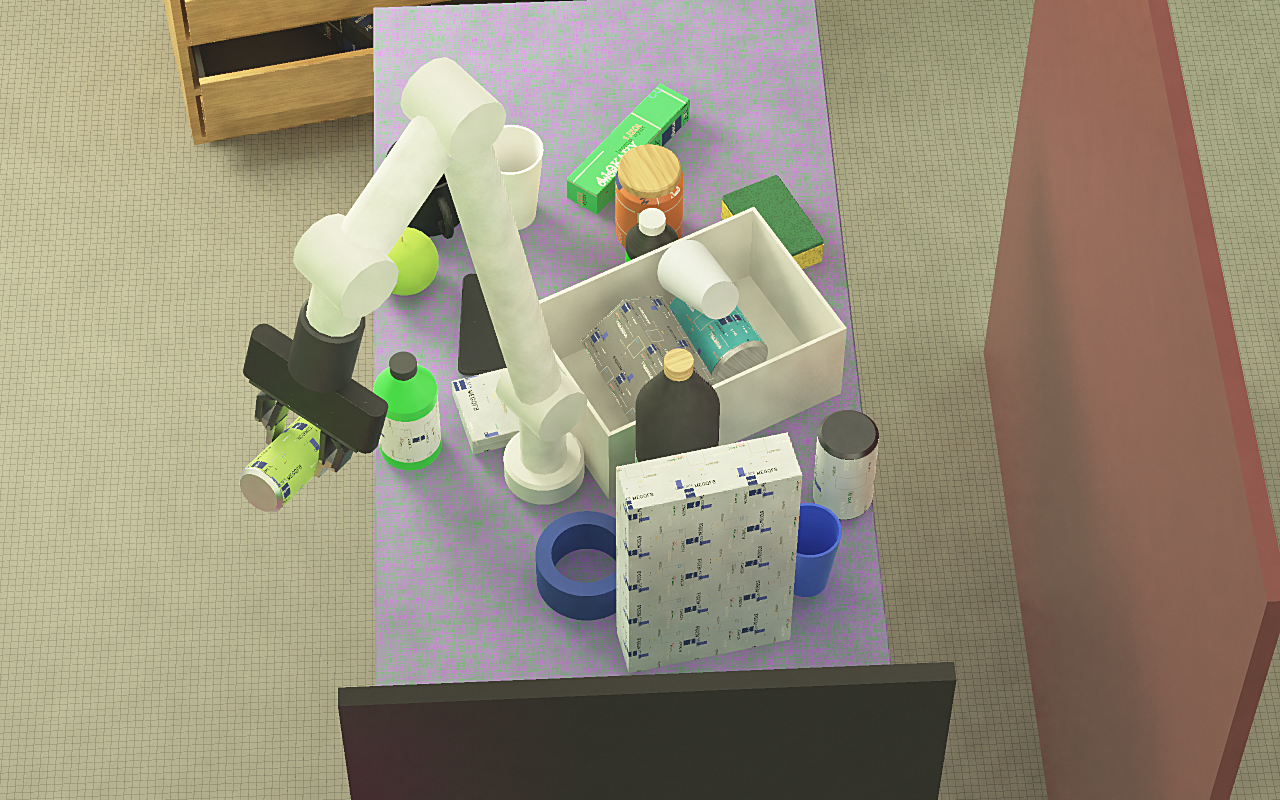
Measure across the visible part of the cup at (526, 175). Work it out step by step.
Physical size ≈ 9.9 cm
Opposite edges: (512, 125), (536, 207)
Size in pixels = √((536 - 512)² + (207 - 125)²) = 85 px
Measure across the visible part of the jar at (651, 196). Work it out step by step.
Physical size ≈ 7.6 cm
Opposite edges: (616, 196), (682, 196)
Size in pixels = 682 - 616 = 66 px
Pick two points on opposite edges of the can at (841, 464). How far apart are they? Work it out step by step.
Physical size ≈ 6.6 cm
Opposite edges: (815, 462), (875, 467)
Size in pixels = √((875 - 815)² + (467 - 462)²) = 60 px
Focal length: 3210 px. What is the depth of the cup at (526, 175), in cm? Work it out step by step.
Distance from the camera = focal length × physical size / size in pixels = 3210 × 9.9 / 85 = 373.9 cm
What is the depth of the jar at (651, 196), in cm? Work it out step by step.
Distance from the camera = focal length × physical size / size in pixels = 3210 × 7.6 / 66 = 369.6 cm
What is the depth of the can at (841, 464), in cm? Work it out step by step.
Distance from the camera = focal length × physical size / size in pixels = 3210 × 6.6 / 60 = 353.1 cm
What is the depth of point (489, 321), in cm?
368.2
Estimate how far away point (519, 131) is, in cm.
372.1
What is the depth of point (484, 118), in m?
2.967
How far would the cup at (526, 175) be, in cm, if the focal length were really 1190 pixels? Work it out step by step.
Distance from the camera = focal length × physical size / size in pixels = 1190 × 9.9 / 85 = 138.6 cm
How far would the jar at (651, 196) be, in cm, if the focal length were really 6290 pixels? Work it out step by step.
Distance from the camera = focal length × physical size / size in pixels = 6290 × 7.6 / 66 = 724.3 cm
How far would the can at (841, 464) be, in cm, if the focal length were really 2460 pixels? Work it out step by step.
Distance from the camera = focal length × physical size / size in pixels = 2460 × 6.6 / 60 = 270.6 cm
